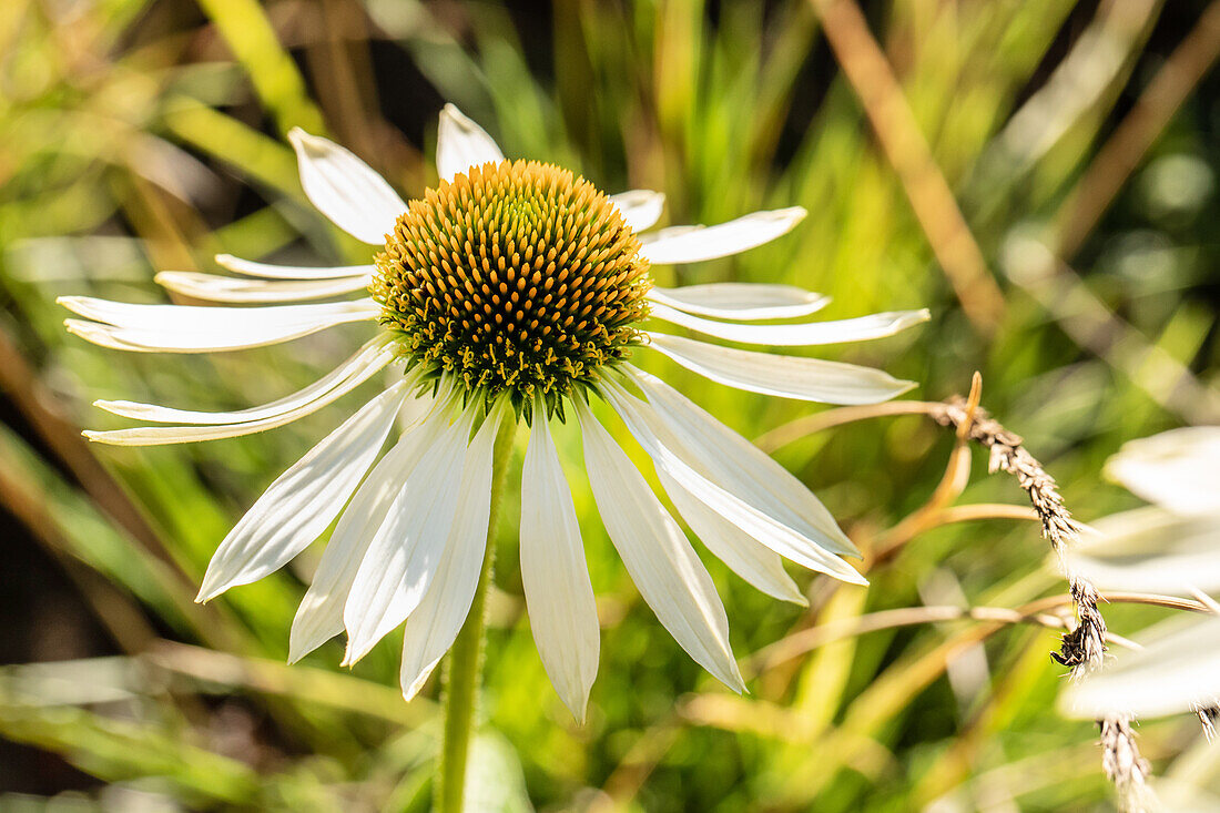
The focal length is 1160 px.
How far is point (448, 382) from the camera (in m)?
0.137
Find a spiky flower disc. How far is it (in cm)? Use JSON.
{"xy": [512, 281], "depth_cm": 13.9}
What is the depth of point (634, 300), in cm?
14.5
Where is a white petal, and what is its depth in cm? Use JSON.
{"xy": [204, 314], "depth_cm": 13.5}
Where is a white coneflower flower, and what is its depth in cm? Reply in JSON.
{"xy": [483, 362], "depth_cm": 13.4}
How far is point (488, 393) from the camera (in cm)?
13.3
